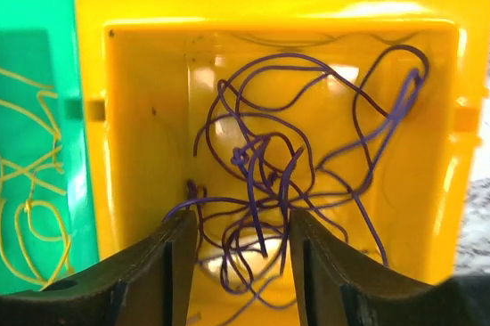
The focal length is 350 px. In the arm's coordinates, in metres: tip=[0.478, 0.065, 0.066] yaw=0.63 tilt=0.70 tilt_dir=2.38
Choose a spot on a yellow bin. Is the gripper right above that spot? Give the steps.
Yellow bin: pixel (158, 51)
Going straight down, the gripper lands at: (254, 199)
Offset right in the picture ~ -0.031 m
Offset up in the picture ~ 0.070 m
Picture right, in the arm's axes = (cos(yaw), sin(yaw)) = (cos(0.63), sin(0.63)) = (0.808, 0.589)
Picture up, in the arm's axes = (-sin(yaw), cos(yaw)) = (-0.589, 0.808)
Move = offset right * picture right + offset up * picture up = -0.031 * (0.808, 0.589) + 0.070 * (-0.589, 0.808) = (-0.066, 0.038) m
Goal = tip + move = (0.478, 0.065) + (-0.066, 0.038) = (0.412, 0.103) m
Distance to move = sqrt((-0.066)**2 + 0.038**2) = 0.076 m
Lined up (within 0.02 m)? 0.076 >= 0.02, so no
